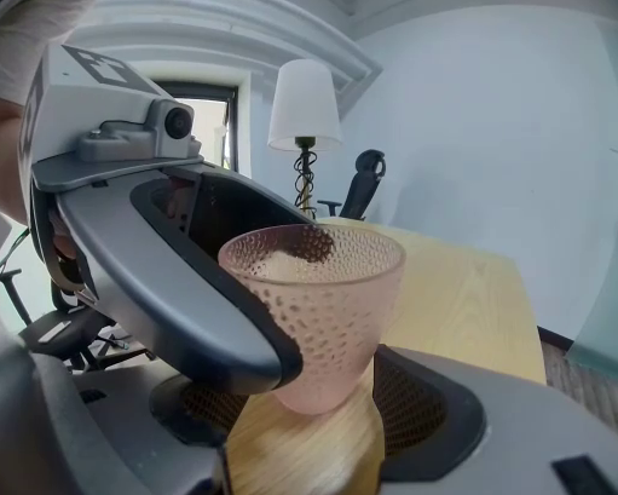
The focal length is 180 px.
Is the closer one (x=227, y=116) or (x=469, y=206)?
(x=469, y=206)

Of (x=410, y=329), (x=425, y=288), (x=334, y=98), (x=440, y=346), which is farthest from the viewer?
(x=334, y=98)

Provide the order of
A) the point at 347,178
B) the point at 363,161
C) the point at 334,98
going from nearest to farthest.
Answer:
the point at 334,98 < the point at 363,161 < the point at 347,178

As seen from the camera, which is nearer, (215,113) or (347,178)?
(215,113)

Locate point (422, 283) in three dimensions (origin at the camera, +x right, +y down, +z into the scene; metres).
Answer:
(0.160, 0.050, 0.230)

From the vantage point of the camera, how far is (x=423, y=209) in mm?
1336

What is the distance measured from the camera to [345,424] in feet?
0.26

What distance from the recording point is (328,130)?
12.19 inches

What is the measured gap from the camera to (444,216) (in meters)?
1.22

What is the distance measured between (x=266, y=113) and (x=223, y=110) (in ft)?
1.58

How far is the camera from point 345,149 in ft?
5.84

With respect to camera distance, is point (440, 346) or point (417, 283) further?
point (417, 283)

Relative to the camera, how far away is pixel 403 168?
4.549 feet

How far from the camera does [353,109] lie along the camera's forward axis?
5.174 feet

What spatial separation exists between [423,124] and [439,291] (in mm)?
1577

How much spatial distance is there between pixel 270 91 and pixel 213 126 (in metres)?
0.59

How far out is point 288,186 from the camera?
157.0 centimetres

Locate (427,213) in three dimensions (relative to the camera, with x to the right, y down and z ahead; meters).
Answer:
(0.951, -0.281, 1.319)

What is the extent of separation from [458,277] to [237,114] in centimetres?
178.4

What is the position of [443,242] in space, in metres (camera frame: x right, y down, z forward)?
(0.349, -0.016, 0.416)

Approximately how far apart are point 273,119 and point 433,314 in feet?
1.37

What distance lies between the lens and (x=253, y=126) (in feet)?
4.00

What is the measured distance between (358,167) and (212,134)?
1.34 m
